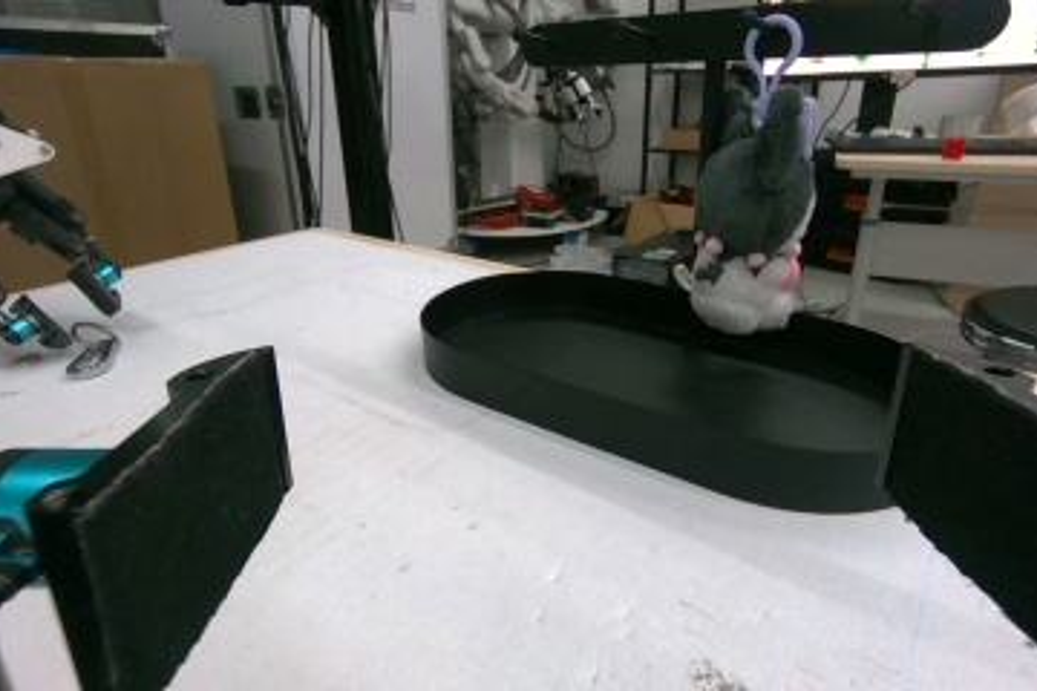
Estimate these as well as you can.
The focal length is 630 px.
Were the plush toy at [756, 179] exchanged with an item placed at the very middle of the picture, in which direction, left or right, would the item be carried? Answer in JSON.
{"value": "right"}

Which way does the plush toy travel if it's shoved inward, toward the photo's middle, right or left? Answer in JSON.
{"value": "left"}

